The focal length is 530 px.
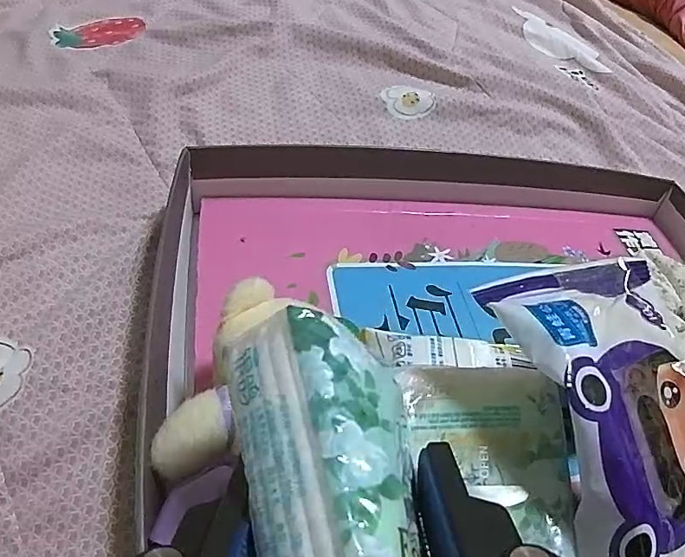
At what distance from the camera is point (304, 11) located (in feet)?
1.337

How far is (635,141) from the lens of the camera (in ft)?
1.169

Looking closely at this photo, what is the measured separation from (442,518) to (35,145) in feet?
0.900

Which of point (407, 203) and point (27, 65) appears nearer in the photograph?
point (407, 203)

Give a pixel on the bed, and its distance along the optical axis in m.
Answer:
[9, 148], 0.245 m

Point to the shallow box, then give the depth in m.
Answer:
[175,270], 0.200 m

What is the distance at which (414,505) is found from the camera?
9.3 centimetres

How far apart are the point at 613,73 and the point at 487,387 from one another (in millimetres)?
460

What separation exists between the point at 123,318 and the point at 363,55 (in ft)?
0.870

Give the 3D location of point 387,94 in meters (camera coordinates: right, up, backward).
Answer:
(0.029, 0.123, -0.340)

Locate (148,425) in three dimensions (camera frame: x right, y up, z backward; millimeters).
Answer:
(-55, -41, -139)

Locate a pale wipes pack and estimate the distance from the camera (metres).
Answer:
[485, 435], 0.136 metres

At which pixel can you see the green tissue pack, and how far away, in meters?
(329, 495), 0.084 meters

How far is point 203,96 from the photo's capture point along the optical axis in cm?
31.0

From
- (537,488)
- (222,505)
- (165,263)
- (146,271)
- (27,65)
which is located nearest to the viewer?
(222,505)

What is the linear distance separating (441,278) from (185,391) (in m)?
0.124

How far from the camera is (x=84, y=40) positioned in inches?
13.43

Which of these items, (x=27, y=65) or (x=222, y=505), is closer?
(x=222, y=505)

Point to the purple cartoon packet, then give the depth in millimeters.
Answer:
[649,435], 124 millimeters

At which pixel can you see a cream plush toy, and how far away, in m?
(191, 435), 0.133 m

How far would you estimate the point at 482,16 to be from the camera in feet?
1.577

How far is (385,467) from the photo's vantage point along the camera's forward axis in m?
0.092

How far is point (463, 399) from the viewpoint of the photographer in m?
0.143
